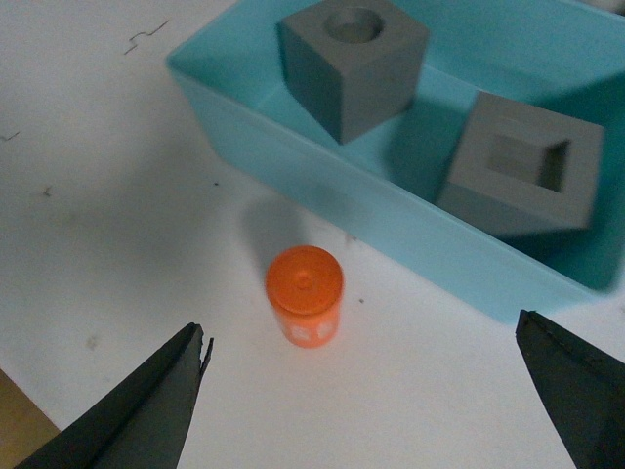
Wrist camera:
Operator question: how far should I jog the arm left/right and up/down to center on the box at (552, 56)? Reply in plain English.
Roughly 20.1 cm right and 4.0 cm up.
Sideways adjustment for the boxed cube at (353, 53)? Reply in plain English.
2.3 cm right, approximately.
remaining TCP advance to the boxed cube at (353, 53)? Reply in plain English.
About 26.5 cm.
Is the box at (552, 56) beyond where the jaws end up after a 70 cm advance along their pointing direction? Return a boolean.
false
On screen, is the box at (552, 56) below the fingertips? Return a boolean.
False.
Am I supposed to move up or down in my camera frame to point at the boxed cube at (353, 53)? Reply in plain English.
It's up.
